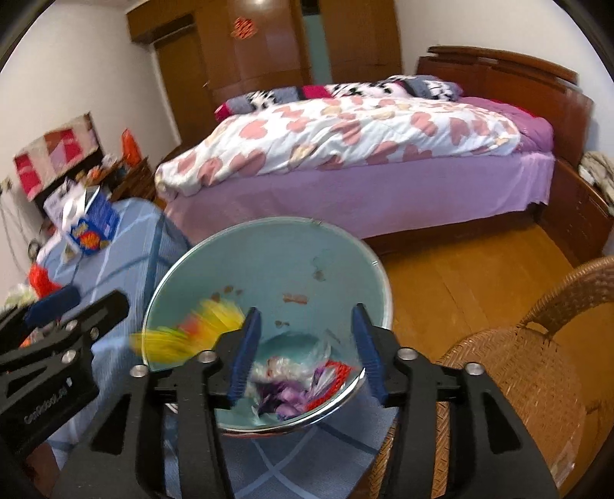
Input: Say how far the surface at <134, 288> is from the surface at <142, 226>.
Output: ~12.5 cm
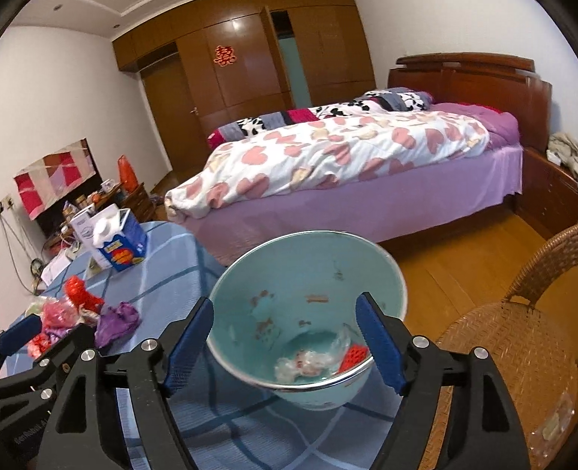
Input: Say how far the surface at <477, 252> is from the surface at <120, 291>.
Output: ~137.1 cm
